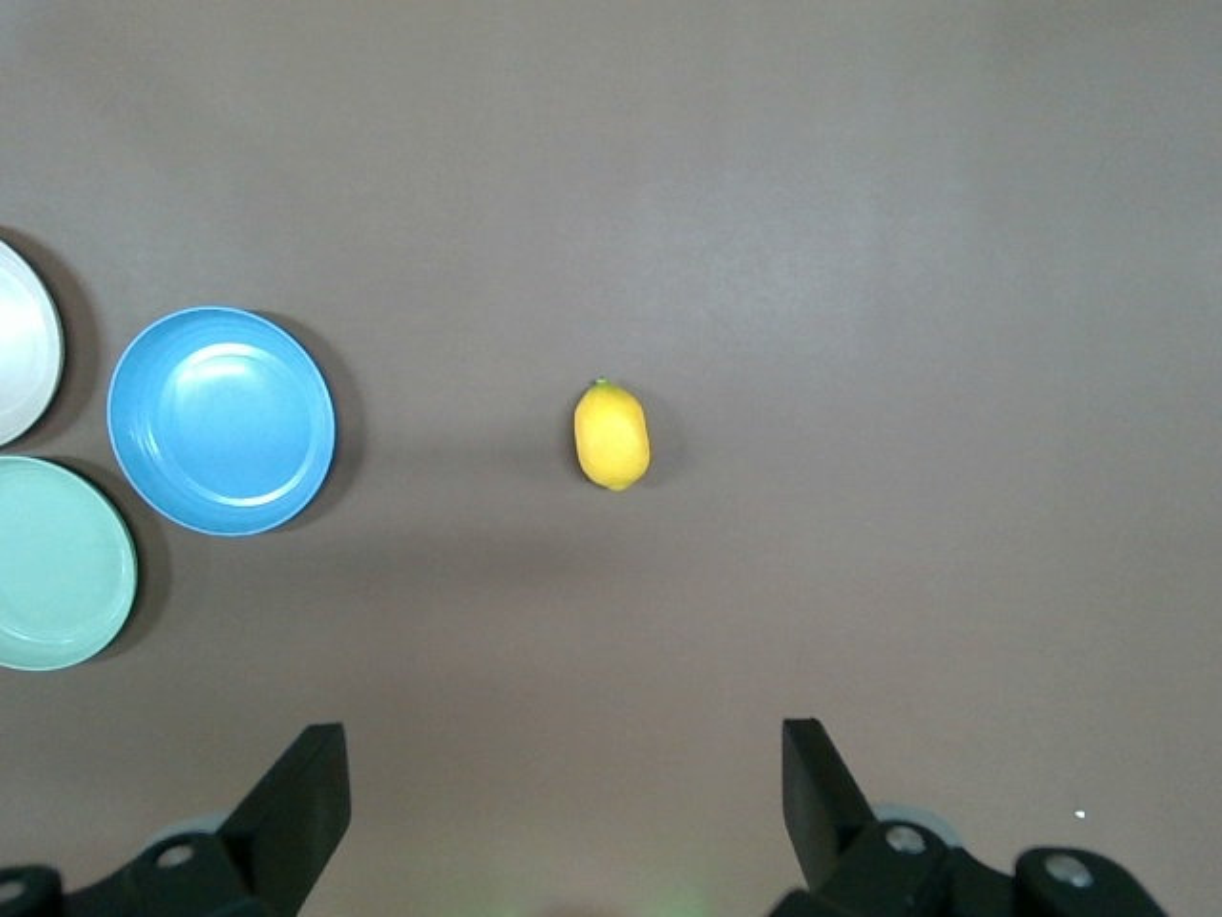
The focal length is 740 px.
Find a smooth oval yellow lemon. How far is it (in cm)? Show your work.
Pixel: (608, 419)
Endpoints: (603, 378), (619, 490)
Size in pixels = sqrt((619 - 603)^2 + (490 - 378)^2) = 113 px
Actual size ≈ 9.2 cm
Distance = focal length * actual size / size in pixels = 740 * 9.2 / 113 = 60.2 cm
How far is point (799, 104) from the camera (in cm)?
59.6
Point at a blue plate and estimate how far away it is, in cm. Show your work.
Pixel: (218, 409)
Endpoints: (137, 337), (305, 505)
Size in pixels = sqrt((305 - 137)^2 + (505 - 337)^2) = 238 px
Actual size ≈ 19.6 cm
Distance = focal length * actual size / size in pixels = 740 * 19.6 / 238 = 60.9 cm
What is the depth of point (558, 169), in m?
0.610
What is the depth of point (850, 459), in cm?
63.9
